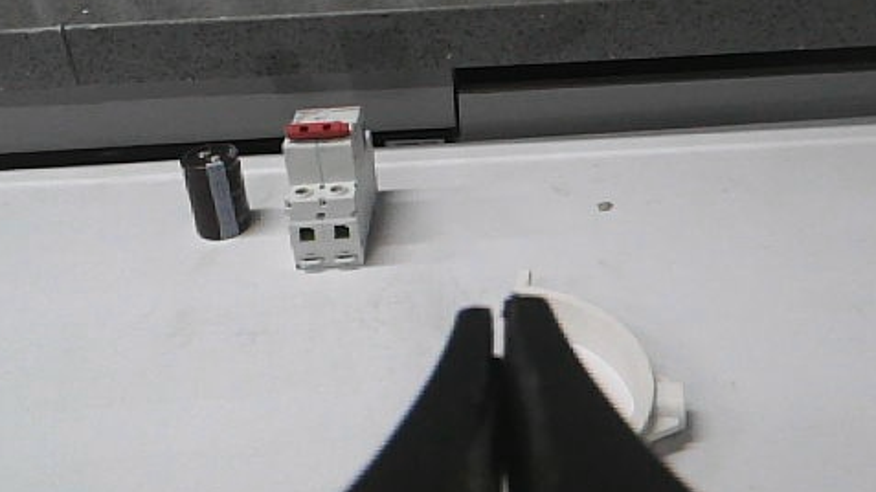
Real-world size check: the dark cylinder or the breaker, which is smaller?
=> The dark cylinder
Hey, the place where the dark cylinder at (212, 166) is: how would the breaker at (329, 201) have to move to get there, in the camera's left/right, up/down and forward/back?
=> Left: 2.6 inches, up: 0.6 inches, forward: 1.1 inches
